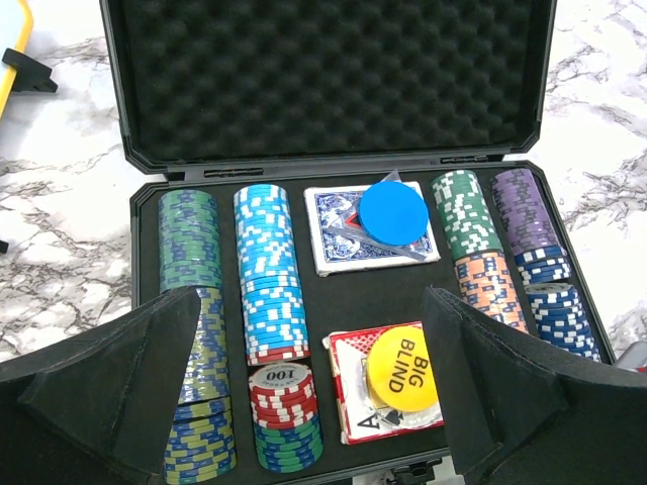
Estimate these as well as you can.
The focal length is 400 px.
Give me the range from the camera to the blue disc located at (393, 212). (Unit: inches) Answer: ~11 inches.
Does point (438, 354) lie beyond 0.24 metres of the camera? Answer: No.
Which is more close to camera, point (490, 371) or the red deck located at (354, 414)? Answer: Point (490, 371).
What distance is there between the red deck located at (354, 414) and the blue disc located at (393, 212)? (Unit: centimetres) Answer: ~13 centimetres.
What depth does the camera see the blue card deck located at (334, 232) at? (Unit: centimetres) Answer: ~28 centimetres.
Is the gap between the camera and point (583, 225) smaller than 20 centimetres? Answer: No.
